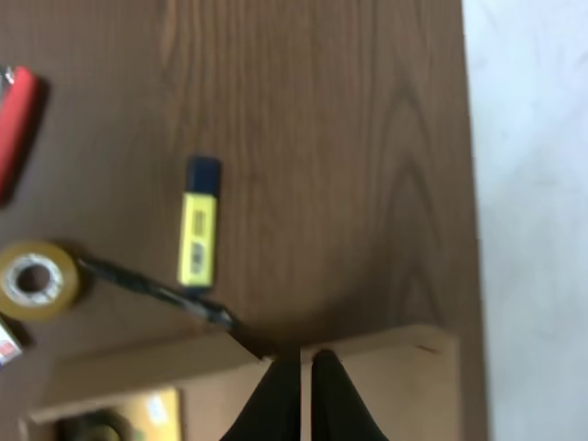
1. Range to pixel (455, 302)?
About 0.481 meters from the camera.
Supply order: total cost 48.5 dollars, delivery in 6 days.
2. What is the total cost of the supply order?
48.5 dollars
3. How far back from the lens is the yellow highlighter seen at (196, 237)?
0.346 meters from the camera.
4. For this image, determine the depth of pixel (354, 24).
About 0.428 meters.
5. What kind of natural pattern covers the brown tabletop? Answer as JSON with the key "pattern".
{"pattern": "wood grain"}
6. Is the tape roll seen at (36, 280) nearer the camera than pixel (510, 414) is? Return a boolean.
true
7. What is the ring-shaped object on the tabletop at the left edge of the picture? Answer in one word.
Tape
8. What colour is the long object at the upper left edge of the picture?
Red
